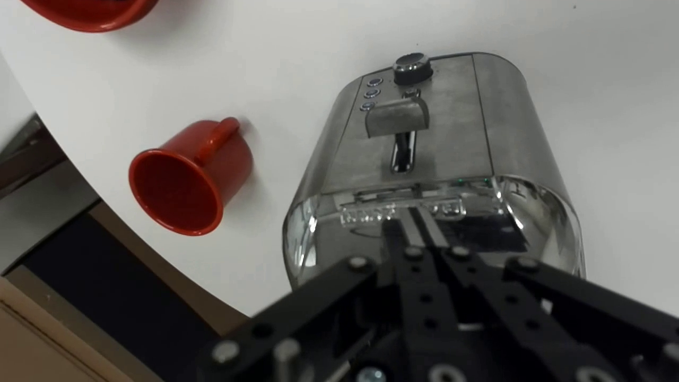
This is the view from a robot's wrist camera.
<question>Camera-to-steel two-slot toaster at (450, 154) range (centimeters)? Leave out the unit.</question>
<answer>19.7</answer>
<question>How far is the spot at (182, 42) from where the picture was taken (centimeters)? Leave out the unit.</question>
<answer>36.0</answer>
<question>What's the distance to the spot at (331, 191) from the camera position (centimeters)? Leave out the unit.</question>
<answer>19.9</answer>
